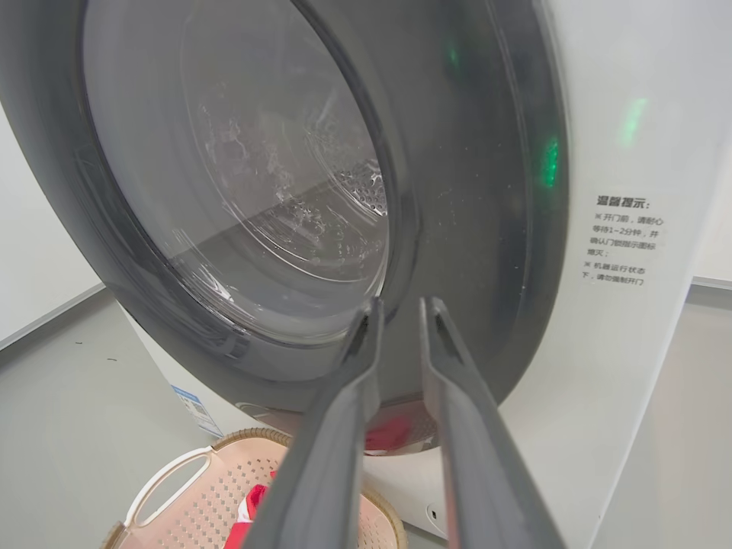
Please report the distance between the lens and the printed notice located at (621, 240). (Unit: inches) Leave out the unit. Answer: 6.0
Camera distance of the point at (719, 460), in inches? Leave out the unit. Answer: 16.5
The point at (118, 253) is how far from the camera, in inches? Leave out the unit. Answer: 15.2
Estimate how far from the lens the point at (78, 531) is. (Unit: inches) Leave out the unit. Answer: 19.4
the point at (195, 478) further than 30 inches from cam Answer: no
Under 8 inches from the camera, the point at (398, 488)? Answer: no
